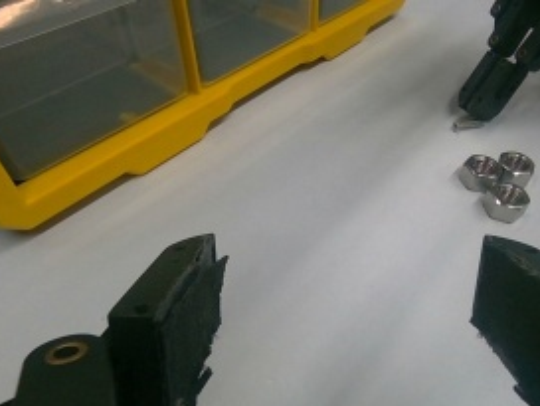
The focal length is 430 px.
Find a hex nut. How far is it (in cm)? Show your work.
Position in the image: (507, 201)
Opposite edges: (491, 216), (520, 186)
Apparent span = √((520 − 491)² + (216 − 186)²) = 42 px
True span ≈ 2.3 cm
Depth = focal length × true span / apparent span = 430 × 2.3 / 42 = 23.5 cm
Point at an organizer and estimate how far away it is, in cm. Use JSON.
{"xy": [58, 92], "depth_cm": 20.8}
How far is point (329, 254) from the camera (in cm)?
22.7
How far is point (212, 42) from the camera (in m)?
0.267
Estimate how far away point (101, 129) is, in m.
0.237
